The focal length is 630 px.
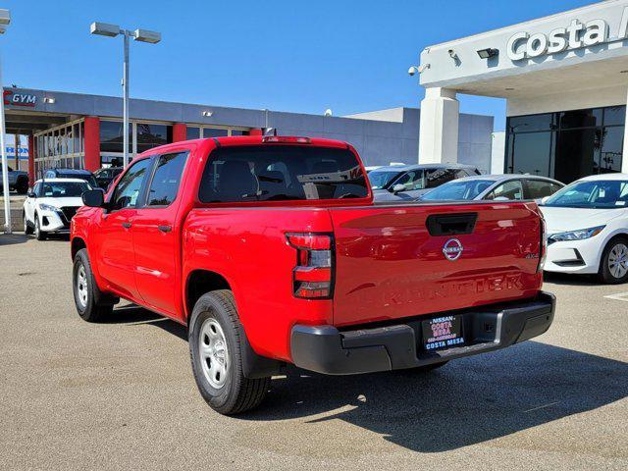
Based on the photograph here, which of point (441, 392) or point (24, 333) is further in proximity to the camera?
point (24, 333)

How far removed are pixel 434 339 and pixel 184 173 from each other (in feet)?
7.57

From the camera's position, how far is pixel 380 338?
342cm

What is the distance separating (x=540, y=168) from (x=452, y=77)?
4.94 m

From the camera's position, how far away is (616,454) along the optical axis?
11.7ft

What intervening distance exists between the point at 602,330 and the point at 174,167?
4.64 metres

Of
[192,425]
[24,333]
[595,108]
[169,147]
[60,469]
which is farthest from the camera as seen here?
[595,108]

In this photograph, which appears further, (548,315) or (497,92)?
(497,92)

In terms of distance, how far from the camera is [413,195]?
1512 cm

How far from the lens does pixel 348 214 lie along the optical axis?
3420 millimetres

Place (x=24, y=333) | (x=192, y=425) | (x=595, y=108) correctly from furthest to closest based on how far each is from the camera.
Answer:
(x=595, y=108) > (x=24, y=333) > (x=192, y=425)

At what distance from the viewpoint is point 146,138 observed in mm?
36250

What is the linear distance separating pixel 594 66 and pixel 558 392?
586 inches

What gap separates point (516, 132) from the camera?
23.3m

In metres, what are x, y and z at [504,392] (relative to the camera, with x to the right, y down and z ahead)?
(1.41, 1.17, 4.64)

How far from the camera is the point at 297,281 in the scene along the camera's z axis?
339 cm

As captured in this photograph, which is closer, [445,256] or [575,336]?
[445,256]

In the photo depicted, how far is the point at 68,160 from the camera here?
124 feet

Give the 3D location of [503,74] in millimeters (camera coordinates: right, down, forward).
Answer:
(5721, -4863, 18891)

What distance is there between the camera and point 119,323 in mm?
6910

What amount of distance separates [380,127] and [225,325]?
128 ft

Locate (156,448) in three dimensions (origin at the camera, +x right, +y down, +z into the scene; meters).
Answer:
(-0.92, 1.25, 3.66)

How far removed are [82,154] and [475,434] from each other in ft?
113
